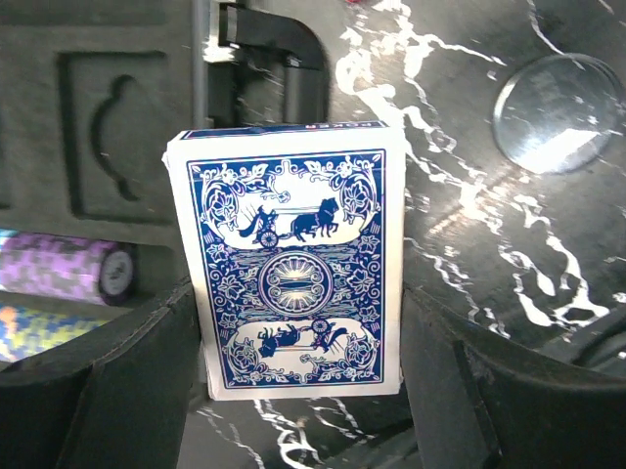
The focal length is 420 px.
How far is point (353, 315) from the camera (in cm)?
12.9
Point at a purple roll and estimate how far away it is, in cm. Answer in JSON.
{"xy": [65, 268], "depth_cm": 23.8}
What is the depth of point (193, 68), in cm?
21.1
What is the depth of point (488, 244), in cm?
25.5
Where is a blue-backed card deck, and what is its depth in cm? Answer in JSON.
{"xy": [289, 190], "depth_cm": 11.6}
